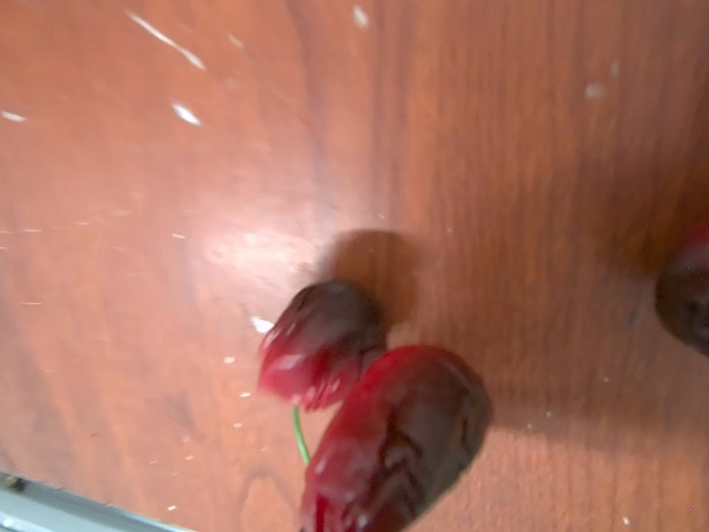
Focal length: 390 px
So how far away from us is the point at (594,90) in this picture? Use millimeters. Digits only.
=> 72
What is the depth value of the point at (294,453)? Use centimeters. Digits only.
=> 13.3
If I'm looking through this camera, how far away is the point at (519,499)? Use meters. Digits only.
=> 0.116
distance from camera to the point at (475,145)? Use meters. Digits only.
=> 0.081
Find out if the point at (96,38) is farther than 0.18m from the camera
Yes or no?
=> No.
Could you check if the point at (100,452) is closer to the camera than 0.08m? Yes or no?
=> No.
